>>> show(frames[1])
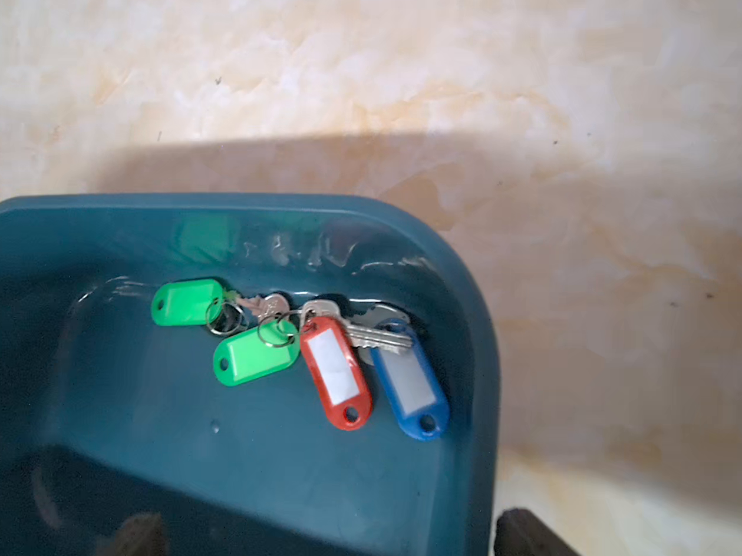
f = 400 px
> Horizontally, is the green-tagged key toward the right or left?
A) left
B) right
A)
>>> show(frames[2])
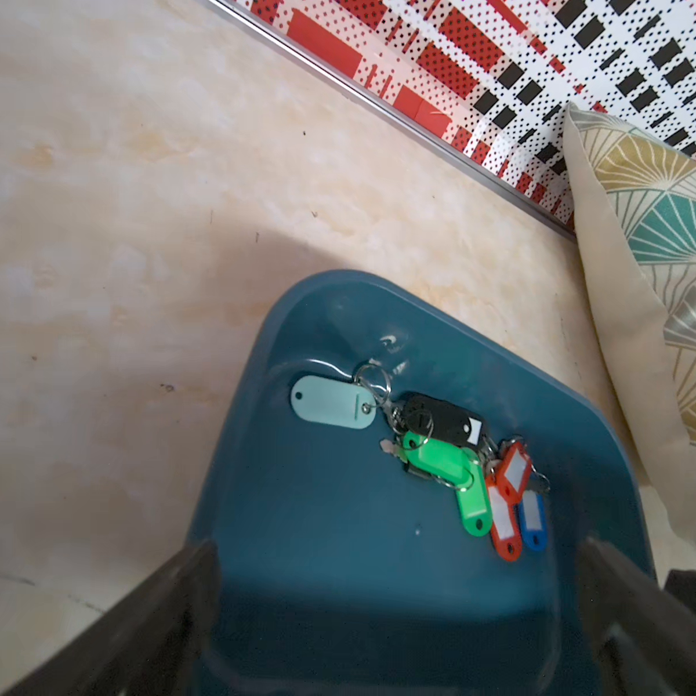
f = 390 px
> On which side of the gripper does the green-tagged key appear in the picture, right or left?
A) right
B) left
A)
